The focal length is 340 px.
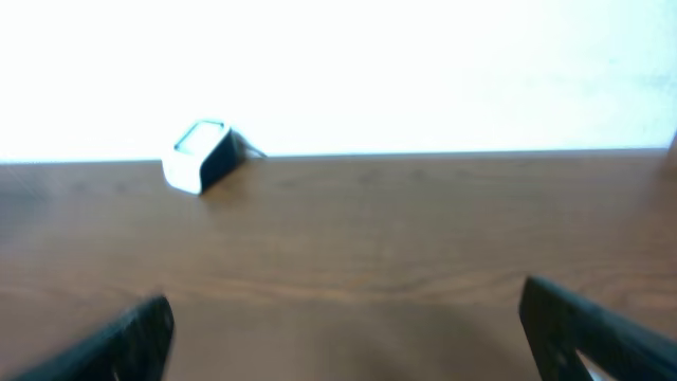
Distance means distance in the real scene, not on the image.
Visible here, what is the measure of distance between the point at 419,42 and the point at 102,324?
22.72 inches

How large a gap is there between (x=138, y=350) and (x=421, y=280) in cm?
35.5

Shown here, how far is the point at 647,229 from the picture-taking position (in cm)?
44.9

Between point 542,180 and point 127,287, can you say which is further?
point 542,180

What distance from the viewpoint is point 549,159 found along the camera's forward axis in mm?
616

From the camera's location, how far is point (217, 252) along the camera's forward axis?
449 millimetres

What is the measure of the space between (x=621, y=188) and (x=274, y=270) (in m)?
0.54

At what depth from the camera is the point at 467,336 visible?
0.33 m

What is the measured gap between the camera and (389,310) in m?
0.36

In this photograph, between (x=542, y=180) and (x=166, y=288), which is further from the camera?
(x=542, y=180)

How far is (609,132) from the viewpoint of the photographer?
24.73 inches

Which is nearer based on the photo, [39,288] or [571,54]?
[39,288]

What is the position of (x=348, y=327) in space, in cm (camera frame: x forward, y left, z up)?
(34.8, -1.3, -14.1)

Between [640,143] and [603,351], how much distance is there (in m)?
0.78

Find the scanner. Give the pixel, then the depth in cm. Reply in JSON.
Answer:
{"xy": [198, 156], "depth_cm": 54.4}

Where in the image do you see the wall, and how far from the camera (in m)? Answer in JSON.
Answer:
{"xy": [424, 64], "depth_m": 0.573}

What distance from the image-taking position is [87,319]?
1.217ft

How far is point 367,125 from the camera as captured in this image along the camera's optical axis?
0.63 meters

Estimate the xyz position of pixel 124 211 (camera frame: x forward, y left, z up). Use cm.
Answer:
(53.8, 33.3, -3.5)
